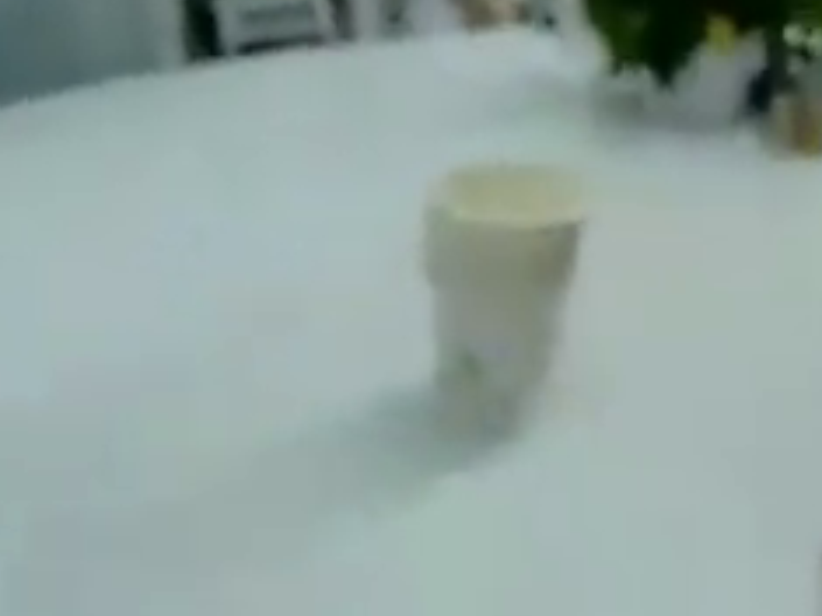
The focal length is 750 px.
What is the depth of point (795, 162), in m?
0.704
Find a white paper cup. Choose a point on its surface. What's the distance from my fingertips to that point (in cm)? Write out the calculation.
Where the fingertips would meet: pixel (370, 533), depth ≈ 12.4 cm
White paper cup: pixel (498, 222), depth ≈ 29.5 cm
Ahead = object depth − fingertip depth = 29.5 − 12.4 = 17.1 cm
Right of the fingertips ≈ 4.8 cm
Down from the fingertips ≈ -6.0 cm
Total distance = √(ahead² + right² + down²) = √(17.1² + 4.8² + (-6.0)²) = 18.7 cm
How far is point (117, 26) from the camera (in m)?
1.031
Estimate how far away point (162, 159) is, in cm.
70.7
